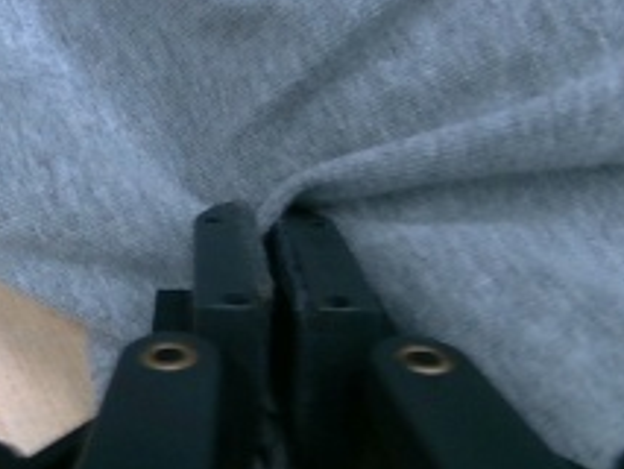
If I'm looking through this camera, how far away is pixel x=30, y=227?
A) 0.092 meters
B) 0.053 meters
A) 0.092 meters
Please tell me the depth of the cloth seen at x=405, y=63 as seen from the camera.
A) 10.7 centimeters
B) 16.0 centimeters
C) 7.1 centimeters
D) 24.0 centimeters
A) 10.7 centimeters
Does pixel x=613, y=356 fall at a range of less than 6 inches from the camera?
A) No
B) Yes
B) Yes
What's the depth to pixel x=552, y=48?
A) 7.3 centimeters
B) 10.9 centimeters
B) 10.9 centimeters
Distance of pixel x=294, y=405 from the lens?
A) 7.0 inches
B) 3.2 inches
B) 3.2 inches
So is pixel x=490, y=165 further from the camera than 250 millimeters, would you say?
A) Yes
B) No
B) No
